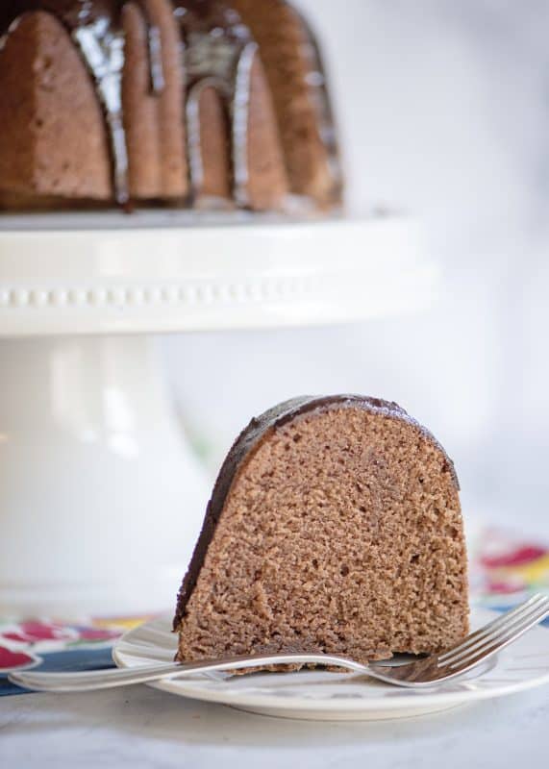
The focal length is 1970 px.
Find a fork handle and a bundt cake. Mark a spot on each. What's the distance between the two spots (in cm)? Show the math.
Fork handle: pixel (163, 673), depth ≈ 59.5 cm
Bundt cake: pixel (330, 539), depth ≈ 64.1 cm
Gap across the image ≈ 6.3 cm
Depth gap = 64.1 − 59.5 = 4.6 cm
Straight-line distance = √(gap across the image² + depth gap²) = √(6.3² + 4.6²) = 7.8 cm
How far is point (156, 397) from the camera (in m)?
0.849
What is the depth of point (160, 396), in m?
0.851
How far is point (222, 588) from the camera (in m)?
0.629
